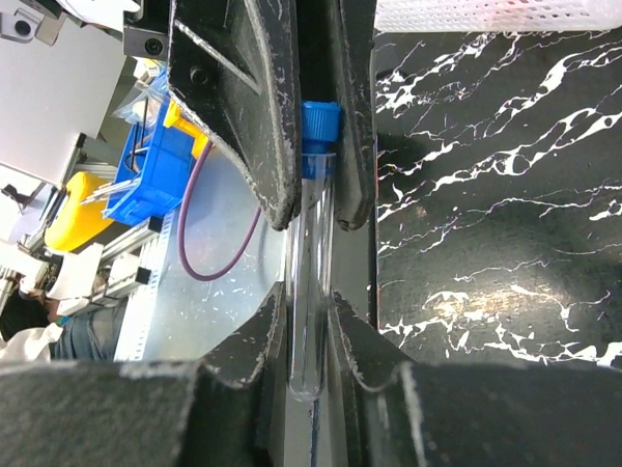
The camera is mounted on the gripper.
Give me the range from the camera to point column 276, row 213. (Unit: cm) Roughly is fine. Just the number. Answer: 10
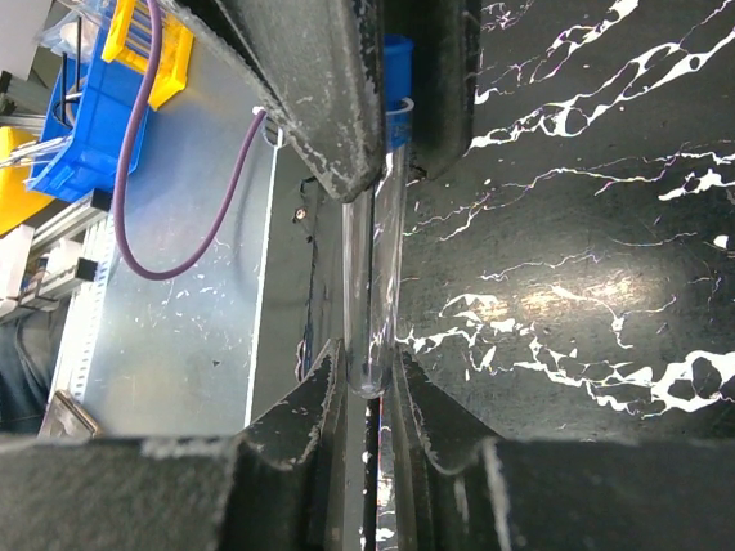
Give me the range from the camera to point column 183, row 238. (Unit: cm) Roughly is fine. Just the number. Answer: 56
